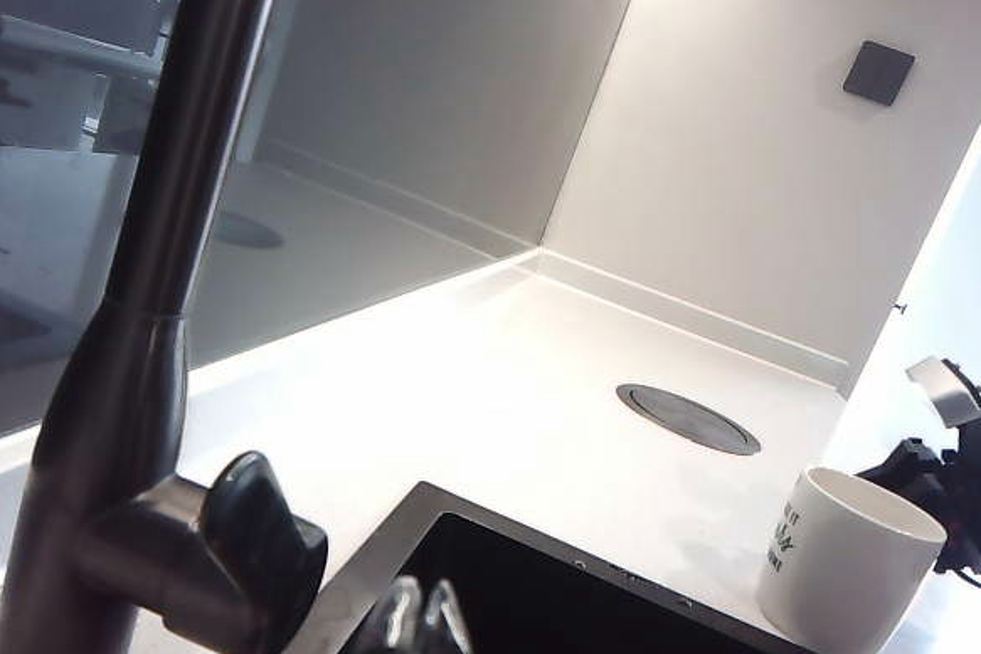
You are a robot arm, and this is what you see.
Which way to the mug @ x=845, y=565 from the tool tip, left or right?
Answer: Looks like right.
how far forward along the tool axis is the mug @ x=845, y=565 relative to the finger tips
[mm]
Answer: The mug @ x=845, y=565: 258 mm.
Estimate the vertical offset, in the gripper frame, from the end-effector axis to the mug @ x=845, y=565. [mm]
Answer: The gripper should go 270 mm down.
